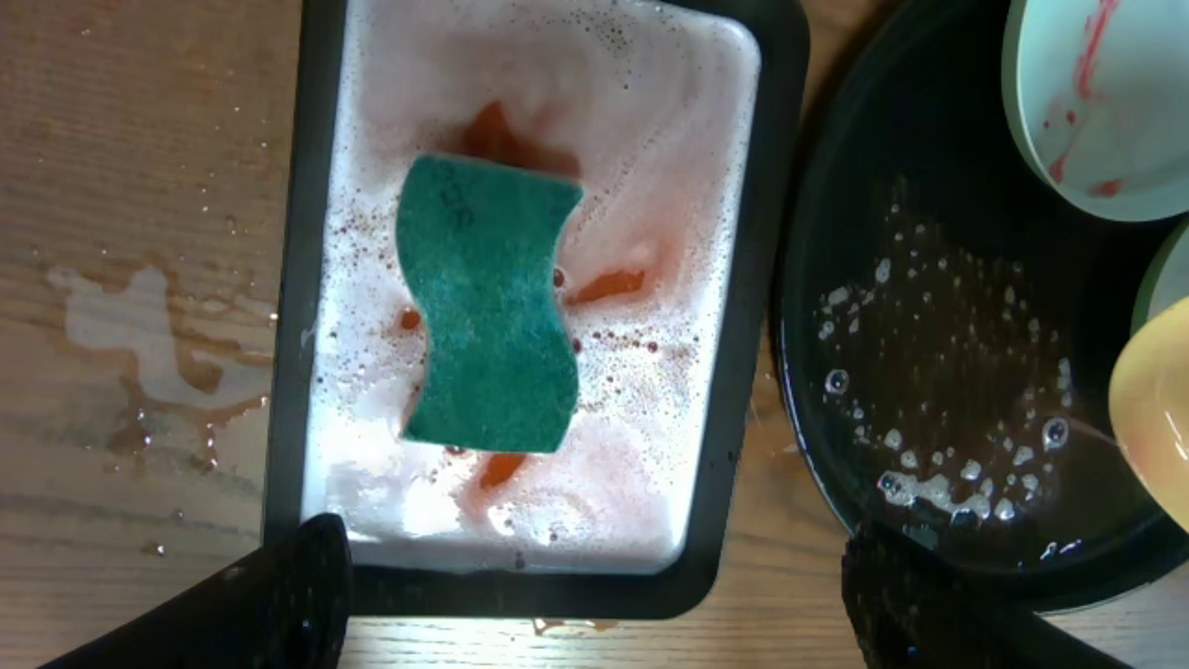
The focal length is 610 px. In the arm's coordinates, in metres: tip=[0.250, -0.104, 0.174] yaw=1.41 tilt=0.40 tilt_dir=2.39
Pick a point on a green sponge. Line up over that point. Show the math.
Green sponge: at (487, 307)
Spot straight below the gripper: (510, 368)
Offset right in the image ~ -0.009 m
Offset up in the image ~ 0.026 m
Image right, in the arm's axes = (cos(yaw), sin(yaw)) = (cos(1.41), sin(1.41)) = (0.160, 0.987)
Image up, in the arm's axes = (-sin(yaw), cos(yaw)) = (-0.987, 0.160)
Move = offset right * image right + offset up * image up = -0.009 * (0.160, 0.987) + 0.026 * (-0.987, 0.160) = (-0.027, -0.005) m
New position = tip + move = (0.250, -0.104) + (-0.027, -0.005) = (0.223, -0.109) m
Distance to move = sqrt((-0.027)**2 + (-0.005)**2) = 0.027 m
Already lined up (within 0.02 m)? 0.027 >= 0.02, so no
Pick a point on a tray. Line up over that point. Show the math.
Tray: at (708, 446)
Spot straight below the gripper: (510, 368)
Offset right in the image ~ 0.093 m
Offset up in the image ~ -0.043 m
Image right, in the arm's axes = (cos(yaw), sin(yaw)) = (cos(1.41), sin(1.41)) = (0.160, 0.987)
Image up, in the arm's axes = (-sin(yaw), cos(yaw)) = (-0.987, 0.160)
Move = offset right * image right + offset up * image up = 0.093 * (0.160, 0.987) + (-0.043) * (-0.987, 0.160) = (0.057, 0.085) m
New position = tip + move = (0.250, -0.104) + (0.057, 0.085) = (0.307, -0.019) m
Distance to move = sqrt(0.057**2 + 0.085**2) = 0.102 m
Already lined up (within 0.02 m)? 0.102 >= 0.02, so no
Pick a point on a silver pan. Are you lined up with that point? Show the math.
Silver pan: at (781, 186)
Spot straight below the gripper: (510, 368)
Offset right in the image ~ 0.125 m
Offset up in the image ~ 0.079 m
Image right, in the arm's axes = (cos(yaw), sin(yaw)) = (cos(1.41), sin(1.41)) = (0.160, 0.987)
Image up, in the arm's axes = (-sin(yaw), cos(yaw)) = (-0.987, 0.160)
Move = offset right * image right + offset up * image up = 0.125 * (0.160, 0.987) + 0.079 * (-0.987, 0.160) = (-0.058, 0.136) m
New position = tip + move = (0.250, -0.104) + (-0.058, 0.136) = (0.192, 0.032) m
Distance to move = sqrt((-0.058)**2 + 0.136**2) = 0.148 m
Lined up (within 0.02 m)? 0.148 >= 0.02, so no
